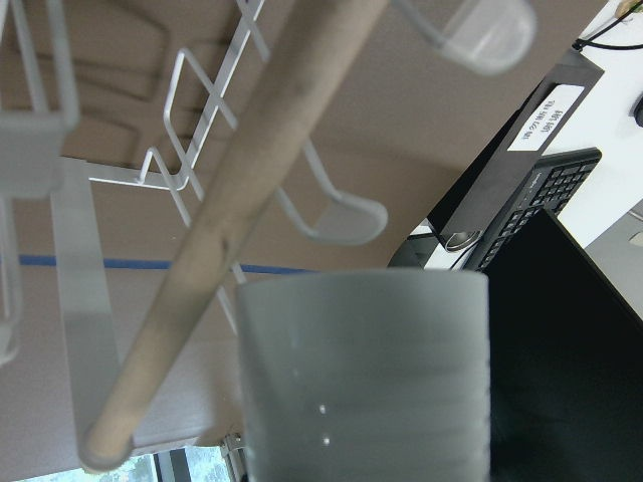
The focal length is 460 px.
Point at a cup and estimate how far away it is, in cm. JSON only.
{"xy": [365, 364], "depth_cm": 8.5}
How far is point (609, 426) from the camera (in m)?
0.410
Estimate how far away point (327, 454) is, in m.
0.089
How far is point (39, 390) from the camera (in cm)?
43.1
